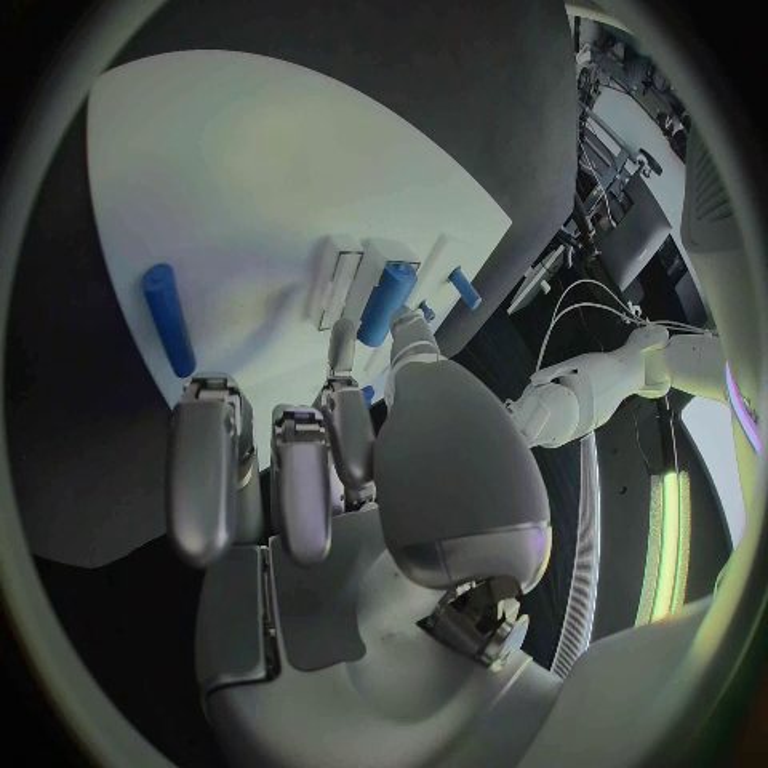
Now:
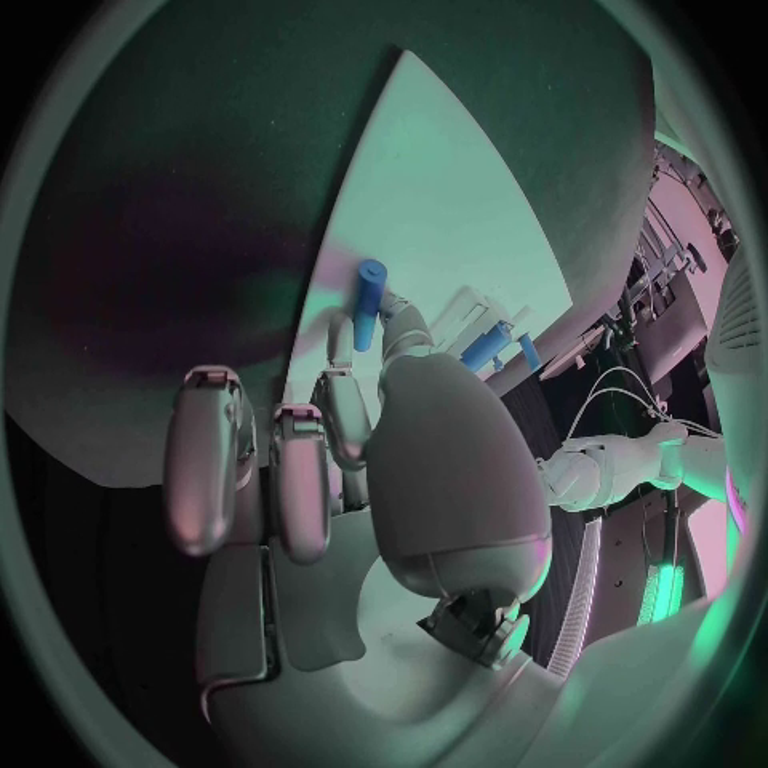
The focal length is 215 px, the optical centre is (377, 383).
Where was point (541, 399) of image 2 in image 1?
[514, 332]
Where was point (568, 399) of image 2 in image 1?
[540, 325]
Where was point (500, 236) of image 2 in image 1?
[339, 154]
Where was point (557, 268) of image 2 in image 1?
[469, 176]
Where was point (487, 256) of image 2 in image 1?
[334, 189]
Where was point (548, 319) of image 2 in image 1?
[484, 246]
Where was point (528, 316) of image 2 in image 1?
[448, 245]
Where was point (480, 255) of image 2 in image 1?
[322, 191]
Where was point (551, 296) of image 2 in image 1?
[476, 216]
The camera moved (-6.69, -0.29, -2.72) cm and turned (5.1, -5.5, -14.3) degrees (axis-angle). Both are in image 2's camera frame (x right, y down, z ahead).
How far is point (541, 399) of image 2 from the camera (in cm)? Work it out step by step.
Same point in image 1: (514, 332)
Lens distortion: too large to triangulate
Depth ≈ 194.8 cm
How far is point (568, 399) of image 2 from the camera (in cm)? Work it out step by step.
Same point in image 1: (540, 325)
Lens distortion: too large to triangulate
Depth ≈ 179.6 cm
